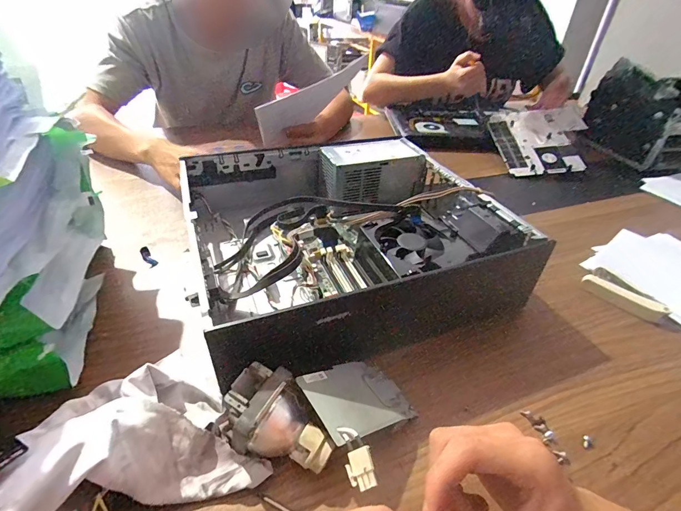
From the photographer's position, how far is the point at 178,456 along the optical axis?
0.274 metres

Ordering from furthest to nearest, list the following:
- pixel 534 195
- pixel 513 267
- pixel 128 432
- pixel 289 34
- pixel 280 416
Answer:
pixel 289 34, pixel 534 195, pixel 513 267, pixel 280 416, pixel 128 432

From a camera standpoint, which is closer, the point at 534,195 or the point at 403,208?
the point at 403,208

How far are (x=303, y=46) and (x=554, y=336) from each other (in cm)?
86.4

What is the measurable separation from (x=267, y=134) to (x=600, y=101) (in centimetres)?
84.7

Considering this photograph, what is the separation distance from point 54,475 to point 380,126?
96.4 cm

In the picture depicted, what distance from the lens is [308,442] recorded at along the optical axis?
274 mm

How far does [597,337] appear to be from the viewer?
42.0 cm

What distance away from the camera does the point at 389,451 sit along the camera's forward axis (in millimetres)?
301

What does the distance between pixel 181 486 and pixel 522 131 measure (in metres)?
0.912

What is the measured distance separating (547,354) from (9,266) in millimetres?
527

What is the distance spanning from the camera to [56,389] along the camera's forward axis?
30.3cm

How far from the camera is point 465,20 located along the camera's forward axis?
3.354 feet

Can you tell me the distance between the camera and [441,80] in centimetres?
88.1

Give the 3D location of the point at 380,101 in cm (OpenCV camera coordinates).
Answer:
(11.2, -43.4, 101.5)

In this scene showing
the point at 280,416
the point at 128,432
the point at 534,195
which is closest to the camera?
the point at 128,432

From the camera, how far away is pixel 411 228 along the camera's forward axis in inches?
17.70

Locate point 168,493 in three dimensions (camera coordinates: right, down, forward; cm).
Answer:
(-12.6, 17.4, 26.3)

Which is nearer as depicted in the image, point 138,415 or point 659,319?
point 138,415

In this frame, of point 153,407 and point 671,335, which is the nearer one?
point 153,407

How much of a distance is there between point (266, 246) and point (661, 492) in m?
0.471

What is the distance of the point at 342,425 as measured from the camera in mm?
271

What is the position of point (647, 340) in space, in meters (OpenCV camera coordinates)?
(0.362, 0.100, 0.424)
